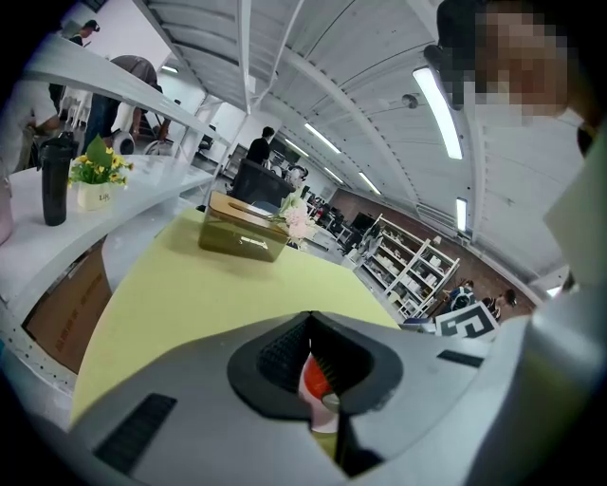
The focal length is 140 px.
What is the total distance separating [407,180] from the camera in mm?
3258

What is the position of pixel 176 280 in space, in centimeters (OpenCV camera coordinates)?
(-20.9, 6.0, 18.0)

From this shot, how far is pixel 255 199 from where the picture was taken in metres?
1.148

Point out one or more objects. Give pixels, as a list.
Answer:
- black bottle (54, 180)
- small flower pot (95, 173)

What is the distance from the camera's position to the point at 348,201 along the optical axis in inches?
222.35

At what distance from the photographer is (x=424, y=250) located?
142.36 inches

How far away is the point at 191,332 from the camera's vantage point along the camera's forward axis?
0.137 meters

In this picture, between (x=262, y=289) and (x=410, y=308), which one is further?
(x=410, y=308)

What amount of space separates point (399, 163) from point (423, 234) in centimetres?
248.3

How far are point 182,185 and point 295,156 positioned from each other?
5.409 meters

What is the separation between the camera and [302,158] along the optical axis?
5144 mm

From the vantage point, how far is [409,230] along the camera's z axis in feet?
14.068

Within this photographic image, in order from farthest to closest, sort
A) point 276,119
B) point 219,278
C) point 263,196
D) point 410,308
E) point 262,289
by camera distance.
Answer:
1. point 276,119
2. point 410,308
3. point 263,196
4. point 262,289
5. point 219,278

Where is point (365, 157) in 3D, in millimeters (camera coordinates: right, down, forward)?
(1731, -2554, 3722)

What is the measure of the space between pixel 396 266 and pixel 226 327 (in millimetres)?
5024

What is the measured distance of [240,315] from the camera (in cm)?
20.8

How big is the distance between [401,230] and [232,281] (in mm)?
5264

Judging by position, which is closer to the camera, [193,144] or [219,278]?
[219,278]
